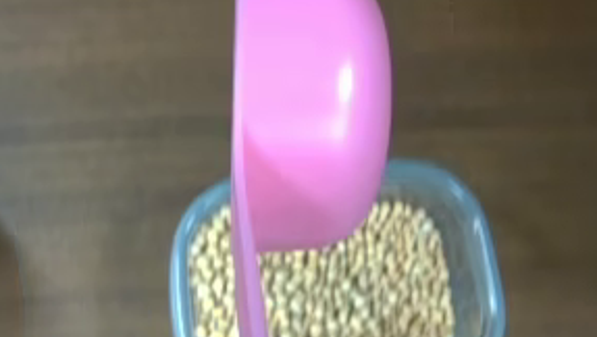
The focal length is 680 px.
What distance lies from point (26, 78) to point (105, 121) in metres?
0.061

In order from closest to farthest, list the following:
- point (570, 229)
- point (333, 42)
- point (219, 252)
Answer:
point (333, 42)
point (219, 252)
point (570, 229)

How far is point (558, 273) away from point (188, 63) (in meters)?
0.267

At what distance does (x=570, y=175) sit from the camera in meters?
0.437

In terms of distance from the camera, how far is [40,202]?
1.329ft

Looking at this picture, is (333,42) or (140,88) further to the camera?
(140,88)

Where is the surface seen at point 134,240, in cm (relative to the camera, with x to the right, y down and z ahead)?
(-9.9, 4.3, 40.3)

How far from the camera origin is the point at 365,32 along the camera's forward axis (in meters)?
0.123

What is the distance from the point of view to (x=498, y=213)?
16.75 inches

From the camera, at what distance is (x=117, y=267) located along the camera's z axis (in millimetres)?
397

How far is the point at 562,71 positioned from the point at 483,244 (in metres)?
0.179

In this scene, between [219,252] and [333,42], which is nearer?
[333,42]

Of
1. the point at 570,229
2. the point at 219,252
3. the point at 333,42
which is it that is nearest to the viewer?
the point at 333,42

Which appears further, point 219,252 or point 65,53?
point 65,53

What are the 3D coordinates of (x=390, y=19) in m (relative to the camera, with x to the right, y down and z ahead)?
(0.062, -0.102, 0.462)

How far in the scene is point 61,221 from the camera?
403 millimetres

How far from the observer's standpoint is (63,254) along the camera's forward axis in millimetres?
397

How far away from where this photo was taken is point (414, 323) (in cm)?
36.7

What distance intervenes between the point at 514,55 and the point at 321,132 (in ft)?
1.244

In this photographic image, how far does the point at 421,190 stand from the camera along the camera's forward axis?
14.11 inches

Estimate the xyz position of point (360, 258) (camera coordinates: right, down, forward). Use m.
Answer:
(0.033, 0.049, 0.370)

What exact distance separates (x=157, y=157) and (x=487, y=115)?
0.707ft

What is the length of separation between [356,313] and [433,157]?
0.125 metres
